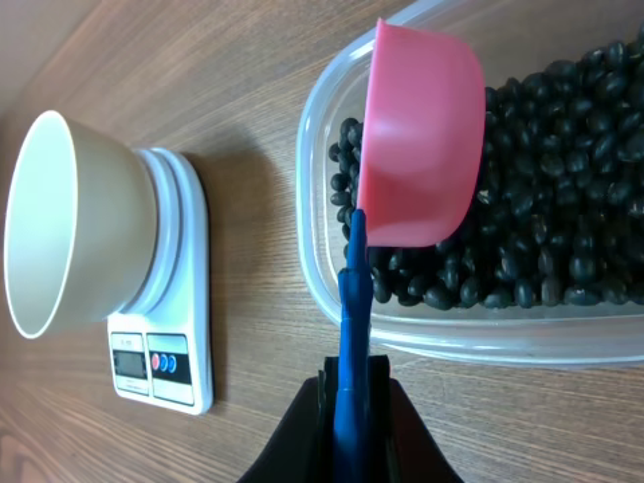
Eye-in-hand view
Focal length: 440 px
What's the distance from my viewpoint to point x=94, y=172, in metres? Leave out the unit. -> 0.294
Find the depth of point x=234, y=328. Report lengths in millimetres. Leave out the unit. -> 332
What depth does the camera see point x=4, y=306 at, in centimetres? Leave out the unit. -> 80.1
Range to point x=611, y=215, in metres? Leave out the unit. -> 0.143
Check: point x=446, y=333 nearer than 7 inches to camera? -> Yes
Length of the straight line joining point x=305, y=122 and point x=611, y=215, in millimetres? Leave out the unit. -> 121
